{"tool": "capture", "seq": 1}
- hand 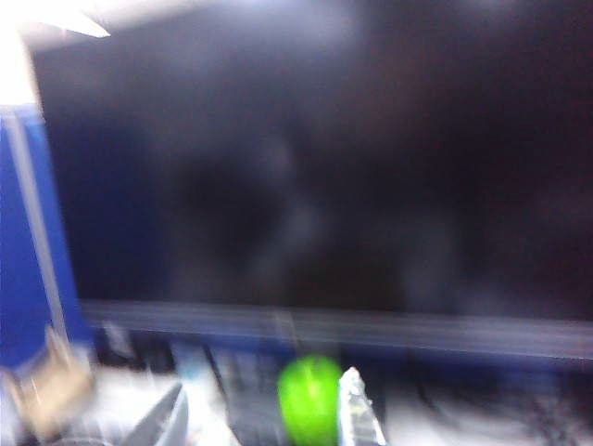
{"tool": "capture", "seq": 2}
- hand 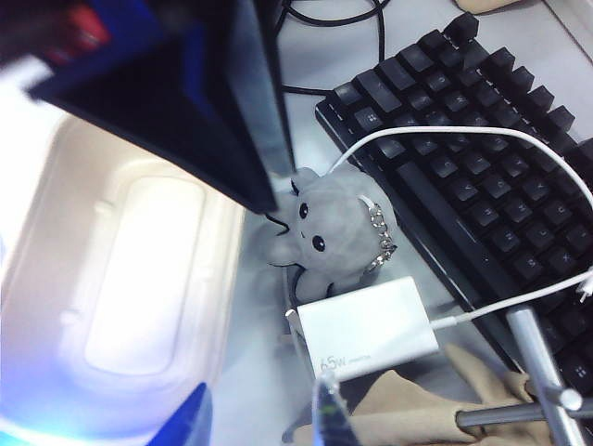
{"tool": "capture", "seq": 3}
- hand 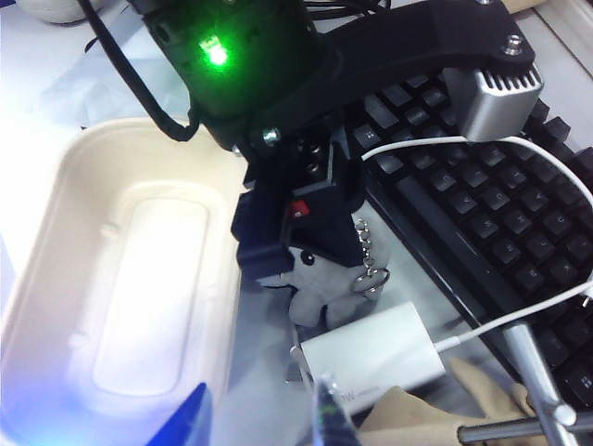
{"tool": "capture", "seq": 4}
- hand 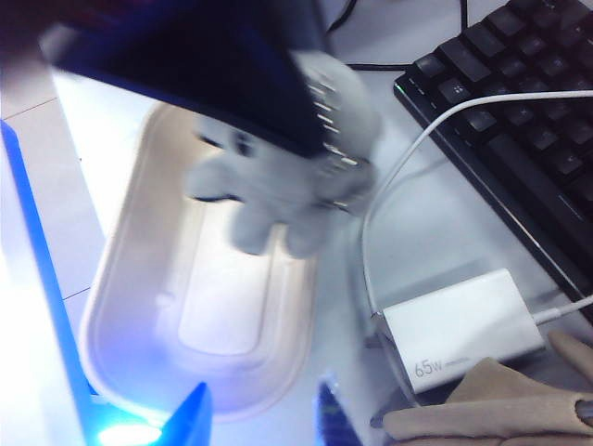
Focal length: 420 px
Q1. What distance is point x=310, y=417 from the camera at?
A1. Its depth is about 23.2 cm.

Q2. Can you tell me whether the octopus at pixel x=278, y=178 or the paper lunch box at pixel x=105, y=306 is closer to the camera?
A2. The octopus sits closer.

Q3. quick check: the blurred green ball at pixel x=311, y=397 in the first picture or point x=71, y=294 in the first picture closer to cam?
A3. Looks like the blurred green ball at pixel x=311, y=397 in the first picture.

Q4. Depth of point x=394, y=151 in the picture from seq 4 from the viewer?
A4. Point x=394, y=151 in the picture from seq 4 sits about 28.4 cm away.

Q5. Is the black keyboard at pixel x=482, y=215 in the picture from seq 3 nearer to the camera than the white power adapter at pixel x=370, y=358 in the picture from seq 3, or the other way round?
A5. That would be the white power adapter.

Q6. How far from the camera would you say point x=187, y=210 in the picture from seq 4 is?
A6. About 27.7 cm from the camera.

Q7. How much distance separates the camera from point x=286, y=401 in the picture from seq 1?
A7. Looks like 46.8 cm.

